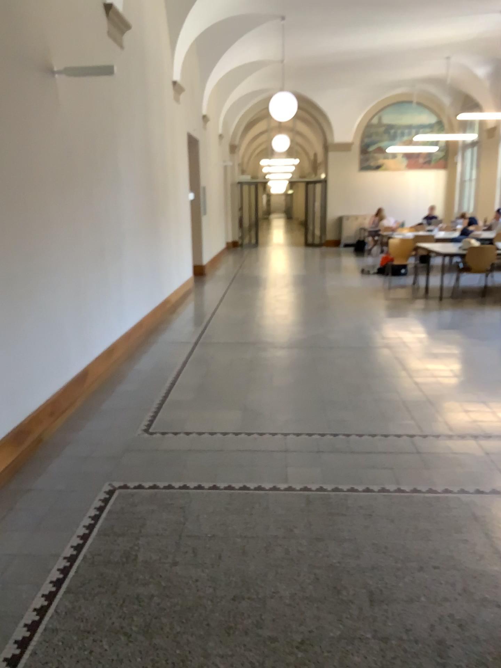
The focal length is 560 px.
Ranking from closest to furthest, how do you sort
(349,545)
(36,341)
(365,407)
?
(349,545)
(36,341)
(365,407)

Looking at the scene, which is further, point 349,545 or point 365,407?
point 365,407

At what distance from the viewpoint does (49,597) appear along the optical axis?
219 cm

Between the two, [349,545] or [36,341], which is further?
[36,341]

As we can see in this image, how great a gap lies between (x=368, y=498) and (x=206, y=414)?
1.49 m

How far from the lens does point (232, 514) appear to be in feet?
8.99

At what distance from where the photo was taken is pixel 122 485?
3.03 meters

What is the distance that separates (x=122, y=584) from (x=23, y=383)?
1623 mm

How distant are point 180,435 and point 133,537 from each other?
45.2 inches

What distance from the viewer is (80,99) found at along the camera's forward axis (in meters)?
4.45

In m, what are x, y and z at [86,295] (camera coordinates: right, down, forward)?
(-1.32, -0.26, 4.52)

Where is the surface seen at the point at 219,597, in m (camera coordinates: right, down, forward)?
(-0.12, 1.05, 2.18)

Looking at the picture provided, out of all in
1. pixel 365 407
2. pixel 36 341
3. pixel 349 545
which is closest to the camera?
pixel 349 545

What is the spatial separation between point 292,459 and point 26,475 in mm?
1527

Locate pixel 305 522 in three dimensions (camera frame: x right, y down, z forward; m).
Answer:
(0.27, 0.93, 2.67)

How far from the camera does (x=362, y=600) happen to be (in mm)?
2152

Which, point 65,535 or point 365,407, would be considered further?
point 365,407

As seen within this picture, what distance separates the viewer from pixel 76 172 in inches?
170

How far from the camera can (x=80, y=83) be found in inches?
175

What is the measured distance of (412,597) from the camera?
2160 millimetres

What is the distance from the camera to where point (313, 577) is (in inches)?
90.0

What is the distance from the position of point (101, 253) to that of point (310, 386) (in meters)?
2.15

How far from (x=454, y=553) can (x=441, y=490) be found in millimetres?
548
